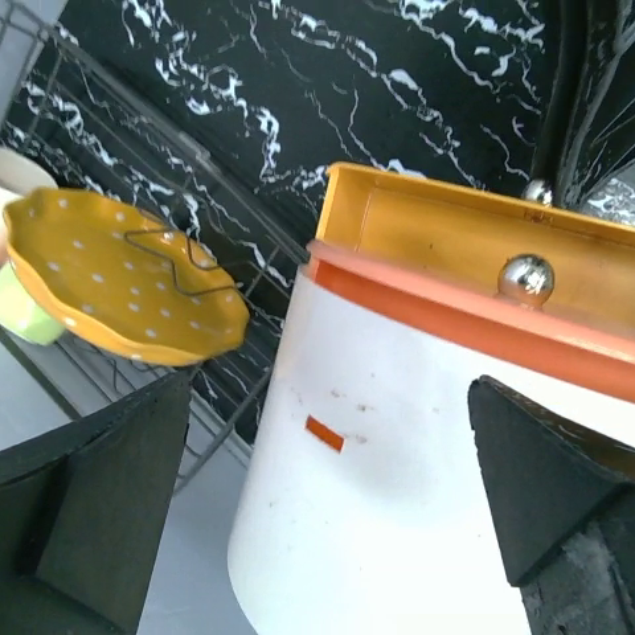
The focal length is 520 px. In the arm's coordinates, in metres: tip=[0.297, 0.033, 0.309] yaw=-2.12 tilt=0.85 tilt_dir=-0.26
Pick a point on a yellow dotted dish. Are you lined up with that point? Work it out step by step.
Yellow dotted dish: pixel (138, 290)
Where the gripper would land if it went straight down: (372, 365)
Offset right in the image ≈ -0.224 m
Offset up in the image ≈ 0.028 m
Image right, in the arm's axes = (cos(yaw), sin(yaw)) = (cos(-2.12), sin(-2.12)) = (-0.522, -0.853)
Image up, in the arm's axes = (-sin(yaw), cos(yaw)) = (0.853, -0.522)
Move = offset right × image right + offset up × image up = -0.224 × (-0.522, -0.853) + 0.028 × (0.853, -0.522) = (0.141, 0.176) m
New position = tip + move = (0.297, 0.033) + (0.141, 0.176) = (0.438, 0.209) m
Length of the move = √(0.141² + 0.176²) = 0.226 m
Lined up (within 0.02 m)? 0.226 ≥ 0.02, so no
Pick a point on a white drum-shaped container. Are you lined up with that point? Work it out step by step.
White drum-shaped container: pixel (364, 535)
Where the gripper would land if it went straight down: (372, 365)
Offset right in the image ≈ -0.002 m
Offset up in the image ≈ -0.067 m
Image right, in the arm's axes = (cos(yaw), sin(yaw)) = (cos(-2.12), sin(-2.12)) = (-0.522, -0.853)
Image up, in the arm's axes = (-sin(yaw), cos(yaw)) = (0.853, -0.522)
Move = offset right × image right + offset up × image up = -0.002 × (-0.522, -0.853) + (-0.067) × (0.853, -0.522) = (-0.056, 0.037) m
New position = tip + move = (0.297, 0.033) + (-0.056, 0.037) = (0.241, 0.070) m
Length of the move = √((-0.056)² + 0.037²) = 0.067 m
Lined up (within 0.02 m)? 0.067 ≥ 0.02, so no
